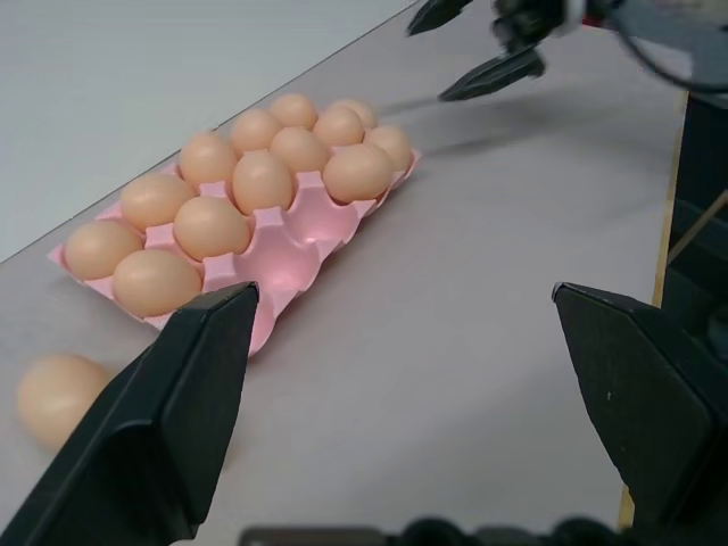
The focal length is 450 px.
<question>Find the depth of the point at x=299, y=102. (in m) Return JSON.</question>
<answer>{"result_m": 0.355}</answer>
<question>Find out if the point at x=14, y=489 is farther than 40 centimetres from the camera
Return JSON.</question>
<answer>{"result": false}</answer>
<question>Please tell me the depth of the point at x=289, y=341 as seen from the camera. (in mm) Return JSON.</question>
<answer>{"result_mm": 264}</answer>
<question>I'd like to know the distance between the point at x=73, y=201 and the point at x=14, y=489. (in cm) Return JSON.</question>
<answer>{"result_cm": 20.4}</answer>
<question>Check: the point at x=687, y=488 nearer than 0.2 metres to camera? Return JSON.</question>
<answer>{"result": true}</answer>
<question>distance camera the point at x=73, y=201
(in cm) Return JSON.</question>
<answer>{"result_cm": 32.5}</answer>
